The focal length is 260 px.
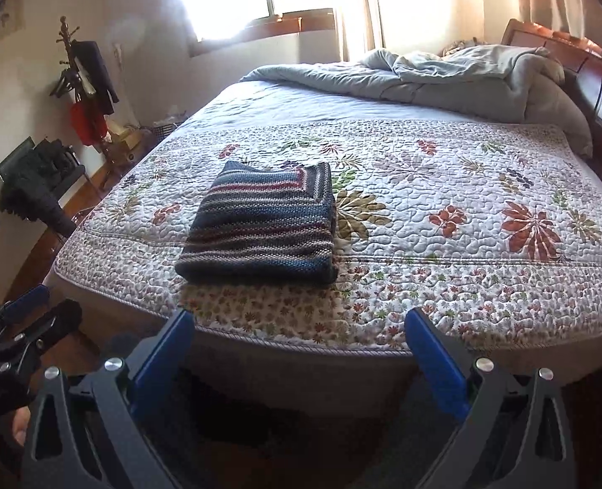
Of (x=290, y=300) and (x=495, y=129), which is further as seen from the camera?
(x=495, y=129)

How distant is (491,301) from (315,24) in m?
2.248

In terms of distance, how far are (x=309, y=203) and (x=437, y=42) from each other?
2194 millimetres

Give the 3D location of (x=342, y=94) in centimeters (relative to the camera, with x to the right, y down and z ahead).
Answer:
(20.6, -74.1, 110.4)

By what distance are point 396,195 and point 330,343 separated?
321mm

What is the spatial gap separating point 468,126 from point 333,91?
2.328ft

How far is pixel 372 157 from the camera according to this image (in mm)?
615

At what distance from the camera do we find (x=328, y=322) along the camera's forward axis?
336mm

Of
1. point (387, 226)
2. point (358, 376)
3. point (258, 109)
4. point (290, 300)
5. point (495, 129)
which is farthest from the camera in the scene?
point (258, 109)

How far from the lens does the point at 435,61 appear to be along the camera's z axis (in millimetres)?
806

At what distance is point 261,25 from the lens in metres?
1.571

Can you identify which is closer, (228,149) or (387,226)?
(387,226)

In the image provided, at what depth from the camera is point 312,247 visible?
0.353 metres

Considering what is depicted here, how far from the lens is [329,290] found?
37.2cm

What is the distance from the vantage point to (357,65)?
1.244m

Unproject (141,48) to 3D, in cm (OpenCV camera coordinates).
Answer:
(-161.1, -197.0, 162.1)

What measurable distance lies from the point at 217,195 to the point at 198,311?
0.663 feet

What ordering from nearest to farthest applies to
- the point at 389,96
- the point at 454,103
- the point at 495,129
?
the point at 495,129 → the point at 454,103 → the point at 389,96

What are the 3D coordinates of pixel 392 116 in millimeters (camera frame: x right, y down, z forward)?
(346, -482, 837)

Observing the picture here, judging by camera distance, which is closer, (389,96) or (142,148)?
(389,96)

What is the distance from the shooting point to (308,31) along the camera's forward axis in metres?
1.576

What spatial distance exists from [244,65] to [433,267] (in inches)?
91.42

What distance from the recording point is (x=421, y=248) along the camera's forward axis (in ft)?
1.286
